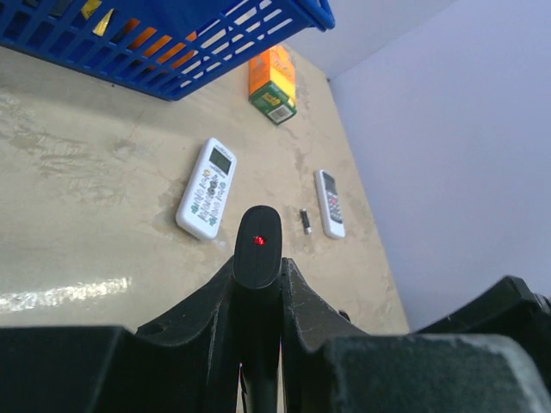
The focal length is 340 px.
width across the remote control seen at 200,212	5 cm
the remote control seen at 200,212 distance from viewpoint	35 cm
